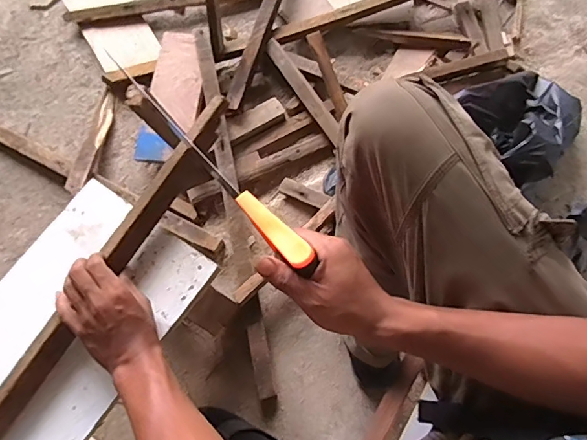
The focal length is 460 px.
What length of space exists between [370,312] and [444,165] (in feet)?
0.492

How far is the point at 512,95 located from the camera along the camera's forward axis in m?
0.814

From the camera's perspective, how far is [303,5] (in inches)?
38.82

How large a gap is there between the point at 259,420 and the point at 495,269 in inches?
20.27

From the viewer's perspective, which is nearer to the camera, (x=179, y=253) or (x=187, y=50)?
(x=179, y=253)

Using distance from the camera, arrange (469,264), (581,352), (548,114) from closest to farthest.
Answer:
(581,352) → (469,264) → (548,114)

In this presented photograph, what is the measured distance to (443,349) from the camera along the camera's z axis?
0.399 m

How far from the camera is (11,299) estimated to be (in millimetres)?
611

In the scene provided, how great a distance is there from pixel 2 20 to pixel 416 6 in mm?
930

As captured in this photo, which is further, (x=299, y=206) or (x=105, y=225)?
(x=299, y=206)

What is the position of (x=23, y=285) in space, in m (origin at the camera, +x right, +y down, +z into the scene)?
(-0.343, 0.082, 0.616)

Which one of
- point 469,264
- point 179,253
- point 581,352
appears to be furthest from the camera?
point 179,253

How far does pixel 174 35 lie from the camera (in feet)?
3.167

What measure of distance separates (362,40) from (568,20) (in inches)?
17.49

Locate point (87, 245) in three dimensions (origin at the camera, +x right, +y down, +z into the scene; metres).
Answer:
(-0.268, 0.033, 0.624)

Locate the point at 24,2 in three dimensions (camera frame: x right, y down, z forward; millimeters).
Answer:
(-613, -501, 1081)

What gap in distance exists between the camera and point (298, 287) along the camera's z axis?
1.309 ft

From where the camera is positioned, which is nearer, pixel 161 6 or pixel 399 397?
pixel 399 397

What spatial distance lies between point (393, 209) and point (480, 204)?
0.267ft

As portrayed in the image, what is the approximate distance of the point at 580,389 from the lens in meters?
0.374

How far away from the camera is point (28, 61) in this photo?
1.034 metres

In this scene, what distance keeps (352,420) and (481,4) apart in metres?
0.880

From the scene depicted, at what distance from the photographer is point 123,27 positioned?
1.025 m
